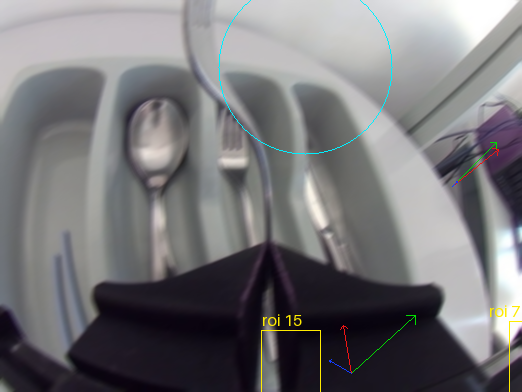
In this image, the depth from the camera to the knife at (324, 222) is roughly 19 cm.
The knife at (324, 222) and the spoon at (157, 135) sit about 14 cm from each other.
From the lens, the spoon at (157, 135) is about 16 cm away.
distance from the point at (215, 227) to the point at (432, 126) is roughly 39 cm
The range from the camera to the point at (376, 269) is 17 cm.
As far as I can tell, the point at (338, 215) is 20 cm from the camera.
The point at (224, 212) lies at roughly 17 cm from the camera.
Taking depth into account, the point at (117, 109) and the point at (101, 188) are 6 cm apart.
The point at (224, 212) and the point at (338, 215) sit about 10 cm from each other.
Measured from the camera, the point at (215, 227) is 15 cm away.
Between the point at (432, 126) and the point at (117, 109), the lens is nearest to the point at (117, 109).
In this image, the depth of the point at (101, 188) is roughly 10 cm.
